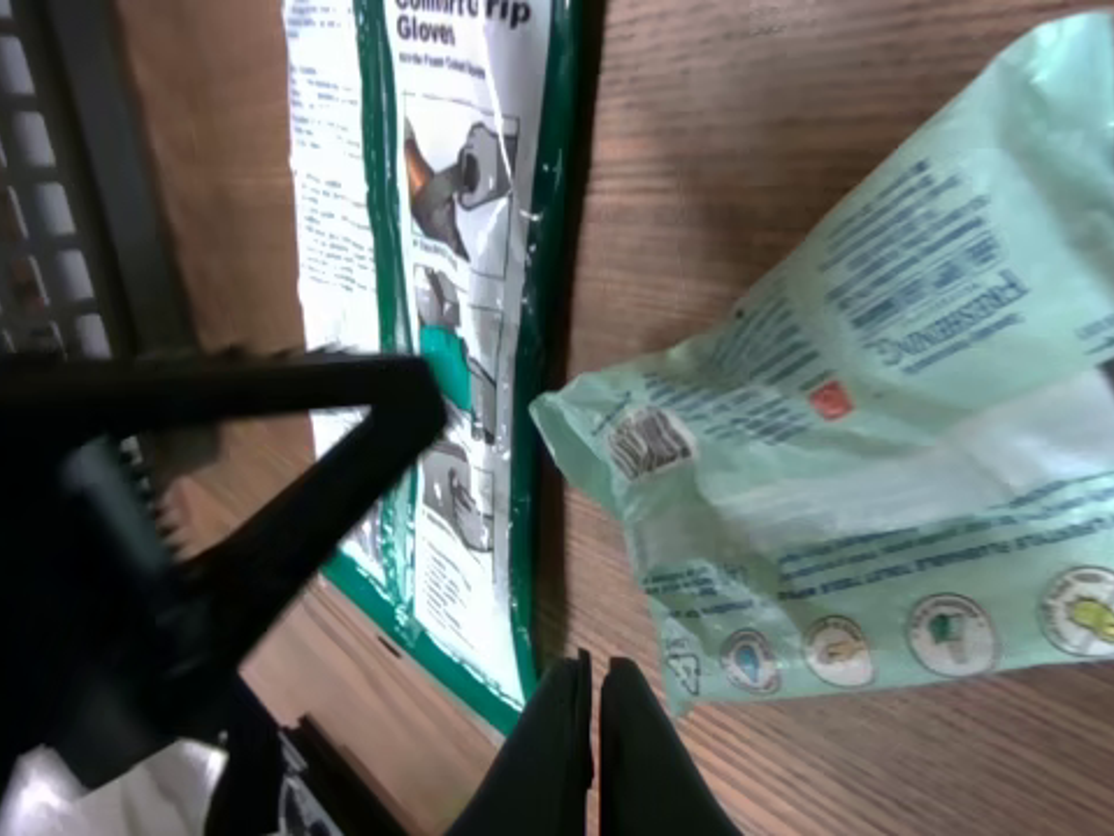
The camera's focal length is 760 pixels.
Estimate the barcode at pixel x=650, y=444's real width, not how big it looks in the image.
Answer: The real-world width of the barcode at pixel x=650, y=444 is close to 1.2 centimeters.
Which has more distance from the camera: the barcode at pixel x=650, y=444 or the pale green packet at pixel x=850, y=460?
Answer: Depth comparison of the pale green packet at pixel x=850, y=460 and the barcode at pixel x=650, y=444: the farther is the barcode.
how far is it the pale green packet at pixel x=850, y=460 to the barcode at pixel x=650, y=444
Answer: In the real scene, the pale green packet at pixel x=850, y=460 and the barcode at pixel x=650, y=444 are separated by 4.4 centimeters, point to point.
